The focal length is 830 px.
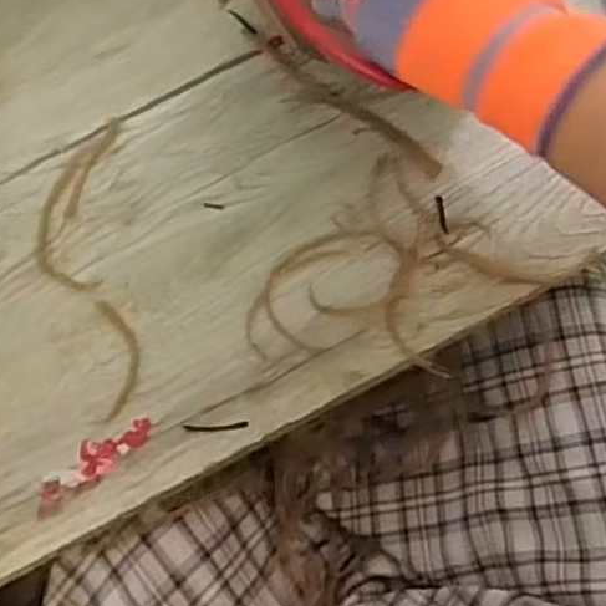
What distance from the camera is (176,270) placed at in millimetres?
479

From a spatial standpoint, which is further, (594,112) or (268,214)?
(268,214)

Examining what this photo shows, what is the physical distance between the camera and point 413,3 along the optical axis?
12.04 inches

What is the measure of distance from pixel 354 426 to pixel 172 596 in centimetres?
14.9

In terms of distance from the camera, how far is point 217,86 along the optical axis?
0.509 meters

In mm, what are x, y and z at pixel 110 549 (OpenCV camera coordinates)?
(-98, 125, 457)

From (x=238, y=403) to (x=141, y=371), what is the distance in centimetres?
5.7

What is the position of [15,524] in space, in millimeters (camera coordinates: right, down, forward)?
(-143, 109, 450)

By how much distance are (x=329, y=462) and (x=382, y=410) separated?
4.8 cm

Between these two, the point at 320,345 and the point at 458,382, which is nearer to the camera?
the point at 320,345

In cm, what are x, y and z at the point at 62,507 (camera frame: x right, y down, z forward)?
(-12.0, 10.1, 44.8)

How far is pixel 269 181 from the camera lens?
0.483 meters

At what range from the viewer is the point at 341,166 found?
48.1 cm

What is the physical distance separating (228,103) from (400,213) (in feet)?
0.419

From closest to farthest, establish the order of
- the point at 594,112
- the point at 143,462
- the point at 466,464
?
1. the point at 594,112
2. the point at 143,462
3. the point at 466,464

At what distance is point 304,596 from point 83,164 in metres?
0.281

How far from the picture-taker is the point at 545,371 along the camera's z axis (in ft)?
1.548

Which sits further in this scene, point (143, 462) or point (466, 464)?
point (466, 464)

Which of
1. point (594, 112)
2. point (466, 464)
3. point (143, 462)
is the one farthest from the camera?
point (466, 464)

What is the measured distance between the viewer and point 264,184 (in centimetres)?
48.3

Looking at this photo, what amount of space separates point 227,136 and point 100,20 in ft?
0.412

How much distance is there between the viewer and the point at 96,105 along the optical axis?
0.516 metres

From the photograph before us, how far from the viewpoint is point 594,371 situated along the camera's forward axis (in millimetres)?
459
